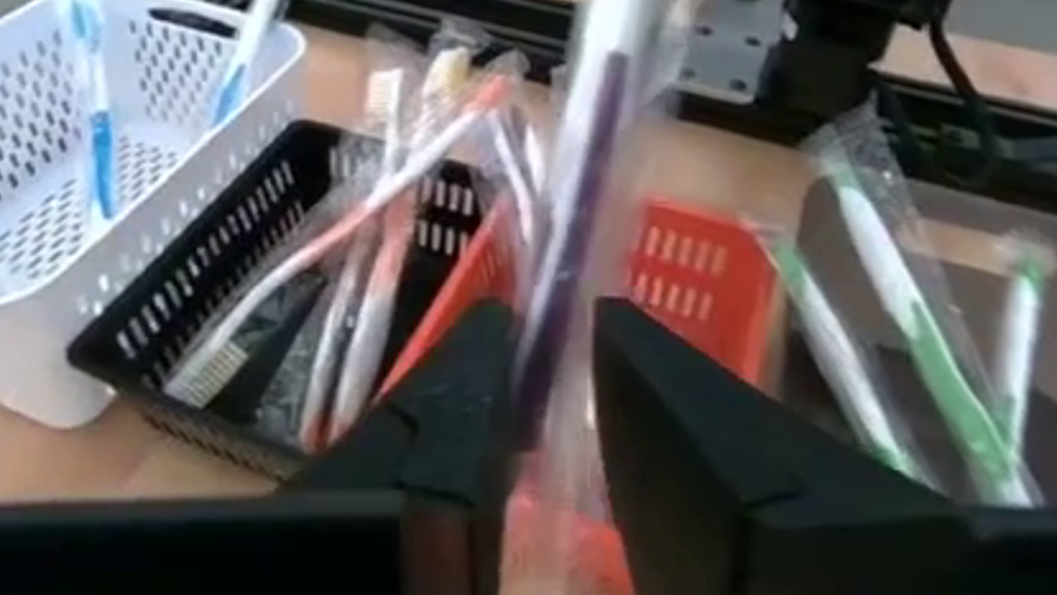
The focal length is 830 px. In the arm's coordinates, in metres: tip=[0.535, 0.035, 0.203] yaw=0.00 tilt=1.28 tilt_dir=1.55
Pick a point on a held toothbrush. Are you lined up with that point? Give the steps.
Held toothbrush: pixel (598, 98)
Spot straight below the gripper: (547, 325)
Gap right in the image: about 0.004 m
Gap up in the image: about 0.012 m
Image right, in the arm's axes = (cos(yaw), sin(yaw)) = (cos(0.00), sin(0.00)) = (1.000, 0.000)
Image up, in the arm's axes = (-sin(yaw), cos(yaw)) = (0.000, 1.000)
Move = gap right * image right + gap up * image up = 0.004 * (1.000, 0.000) + 0.012 * (0.000, 1.000) = (0.004, 0.012) m
Goal = tip + move = (0.535, 0.035) + (0.004, 0.012) = (0.539, 0.047) m
Distance to move = sqrt(0.004^2 + 0.012^2) = 0.013 m
Lined up (within 0.02 m)? 0.013 < 0.02, so yes
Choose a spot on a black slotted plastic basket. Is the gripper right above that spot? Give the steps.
Black slotted plastic basket: pixel (261, 315)
Spot straight below the gripper: (547, 325)
Gap right in the image: about -0.086 m
Gap up in the image: about 0.152 m
Image right, in the arm's axes = (cos(yaw), sin(yaw)) = (cos(0.00), sin(0.00)) = (1.000, 0.000)
Image up, in the arm's axes = (-sin(yaw), cos(yaw)) = (0.000, 1.000)
Move = gap right * image right + gap up * image up = -0.086 * (1.000, 0.000) + 0.152 * (0.000, 1.000) = (-0.086, 0.152) m
Goal = tip + move = (0.535, 0.035) + (-0.086, 0.152) = (0.449, 0.187) m
Distance to move = sqrt((-0.086)^2 + 0.152^2) = 0.175 m
Lined up (within 0.02 m)? 0.175 >= 0.02, so no
